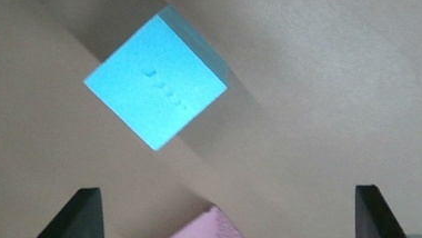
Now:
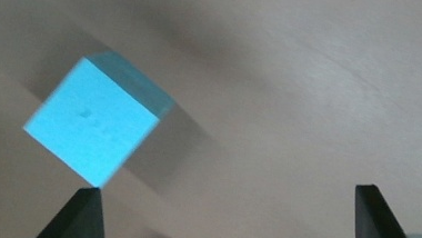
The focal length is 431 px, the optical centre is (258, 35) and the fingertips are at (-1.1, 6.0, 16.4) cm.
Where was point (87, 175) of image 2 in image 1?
[146, 137]
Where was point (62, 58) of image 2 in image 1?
[117, 6]
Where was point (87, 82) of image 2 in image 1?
[154, 40]
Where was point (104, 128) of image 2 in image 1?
[169, 90]
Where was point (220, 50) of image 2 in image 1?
[281, 17]
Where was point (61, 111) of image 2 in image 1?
[125, 68]
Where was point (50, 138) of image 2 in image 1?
[112, 96]
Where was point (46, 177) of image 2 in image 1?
[102, 133]
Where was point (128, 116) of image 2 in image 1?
[195, 79]
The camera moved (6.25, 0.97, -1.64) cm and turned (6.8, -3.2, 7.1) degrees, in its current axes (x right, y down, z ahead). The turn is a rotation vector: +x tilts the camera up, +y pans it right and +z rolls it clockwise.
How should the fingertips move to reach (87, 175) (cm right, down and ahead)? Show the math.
In image 1: (146, 137)
Lens distortion: small
With the camera's turn undone = (146, 137) rotated by (-6.8, 3.2, -7.1) degrees = (185, 203)
Disparity in x = 185 - 87 = 98 px
Pixels from centre = 185 - 258 = -73 px
Depth = (focal length · move right - pixels from centre · move ahead) / disparity = (431 · 6.25 - (-73) · (-1.64)) / 98 = (2693.75 - 119.72) / 98 = 2574.03 / 98 = 26.3 cm
Right of the camera = (x - centre x) · depth / focal length = (87 - 258) · 26.3 / 431 = -10.4 cm
Down from the camera = (y - centre y) · depth / focal length = (175 - 35) · 26.3 / 431 = 8.5 cm
From the fingertips = (right, down, depth) - fingertips = (-10.4, 8.5, 26.3) - (-1.1, 6.0, 16.4) = (-9.3, 2.5, 9.9) cm
Between the fingers? no
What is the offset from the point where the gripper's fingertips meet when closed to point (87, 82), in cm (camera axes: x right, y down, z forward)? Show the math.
In image 1: (154, 40)
Lens distortion: small
With the camera's turn undone = (154, 40) rotated by (-6.8, 3.2, -7.1) degrees = (183, 102)
Disparity in x = 183 - 87 = 96 px
Pixels from centre = 183 - 258 = -75 px
Depth = (focal length · move right - pixels from centre · move ahead) / disparity = (431 · 6.25 - (-75) · (-1.64)) / 96 = (2693.75 - 123) / 96 = 2570.75 / 96 = 26.8 cm
Right of the camera = (x - centre x) · depth / focal length = (87 - 258) · 26.8 / 431 = -10.6 cm
Down from the camera = (y - centre y) · depth / focal length = (82 - 35) · 26.8 / 431 = 2.9 cm
From the fingertips = (right, down, depth) - fingertips = (-10.6, 2.9, 26.8) - (-1.1, 6.0, 16.4) = (-9.5, -3.1, 10.4) cm
Between the fingers? no
